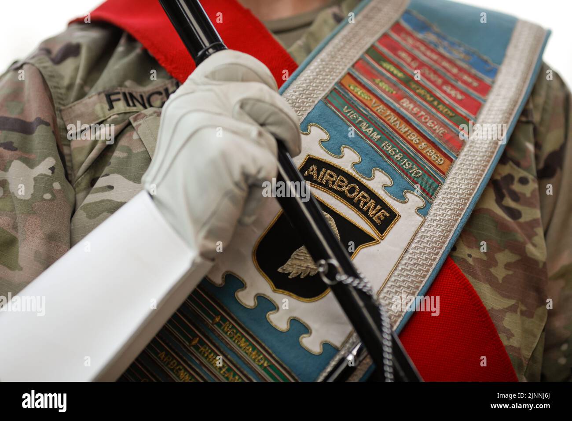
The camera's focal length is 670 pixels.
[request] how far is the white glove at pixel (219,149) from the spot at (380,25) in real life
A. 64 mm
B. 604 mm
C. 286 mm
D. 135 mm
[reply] C. 286 mm
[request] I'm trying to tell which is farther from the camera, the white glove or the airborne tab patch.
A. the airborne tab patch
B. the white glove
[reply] A. the airborne tab patch
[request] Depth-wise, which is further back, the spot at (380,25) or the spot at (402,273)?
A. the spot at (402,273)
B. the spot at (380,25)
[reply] B. the spot at (380,25)
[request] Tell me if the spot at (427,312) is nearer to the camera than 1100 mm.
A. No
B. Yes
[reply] B. Yes
